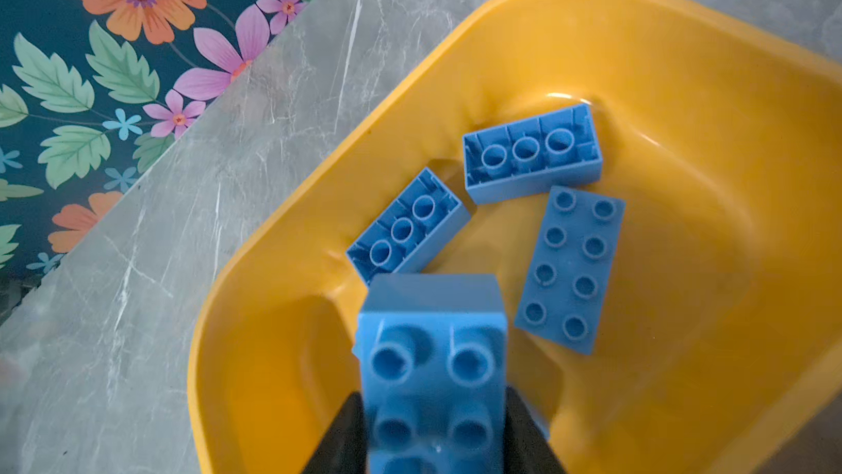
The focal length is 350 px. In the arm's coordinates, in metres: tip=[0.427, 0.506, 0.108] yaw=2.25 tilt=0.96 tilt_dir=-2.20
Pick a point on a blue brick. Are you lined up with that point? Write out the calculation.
Blue brick: pixel (435, 332)
Going straight down, the gripper lands at: (420, 405)
Gap right in the image ≈ 0.013 m
Gap up in the image ≈ 0.014 m
Image right, in the arm's axes = (cos(yaw), sin(yaw)) = (cos(2.25), sin(2.25)) = (-0.628, 0.778)
Image up, in the arm's axes = (-sin(yaw), cos(yaw)) = (-0.778, -0.628)
Move = gap right × image right + gap up × image up = 0.013 × (-0.628, 0.778) + 0.014 × (-0.778, -0.628) = (-0.019, 0.001) m
Target = tip + move = (0.427, 0.506) + (-0.019, 0.001) = (0.408, 0.507) m
Distance to move = √((-0.019)² + 0.001²) = 0.019 m
Lined up (within 0.02 m)? 0.019 < 0.02, so yes
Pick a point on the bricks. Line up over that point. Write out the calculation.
Bricks: pixel (570, 268)
Going straight down, the gripper lands at: (420, 405)
Gap right in the image ≈ 0.048 m
Gap up in the image ≈ 0.046 m
Image right, in the arm's axes = (cos(yaw), sin(yaw)) = (cos(2.25), sin(2.25)) = (-0.628, 0.778)
Image up, in the arm's axes = (-sin(yaw), cos(yaw)) = (-0.778, -0.628)
Move = gap right × image right + gap up × image up = 0.048 × (-0.628, 0.778) + 0.046 × (-0.778, -0.628) = (-0.066, 0.008) m
Target = tip + move = (0.427, 0.506) + (-0.066, 0.008) = (0.361, 0.514) m
Distance to move = √((-0.066)² + 0.008²) = 0.066 m
Already lined up (within 0.02 m)? 0.066 ≥ 0.02, so no
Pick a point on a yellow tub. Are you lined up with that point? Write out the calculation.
Yellow tub: pixel (711, 97)
Going straight down, the gripper lands at: (420, 405)
Gap right in the image ≈ 0.107 m
Gap up in the image ≈ 0.097 m
Image right, in the arm's axes = (cos(yaw), sin(yaw)) = (cos(2.25), sin(2.25)) = (-0.628, 0.778)
Image up, in the arm's axes = (-sin(yaw), cos(yaw)) = (-0.778, -0.628)
Move = gap right × image right + gap up × image up = 0.107 × (-0.628, 0.778) + 0.097 × (-0.778, -0.628) = (-0.143, 0.022) m
Target = tip + move = (0.427, 0.506) + (-0.143, 0.022) = (0.284, 0.528) m
Distance to move = √((-0.143)² + 0.022²) = 0.145 m
Lined up (within 0.02 m)? 0.145 ≥ 0.02, so no
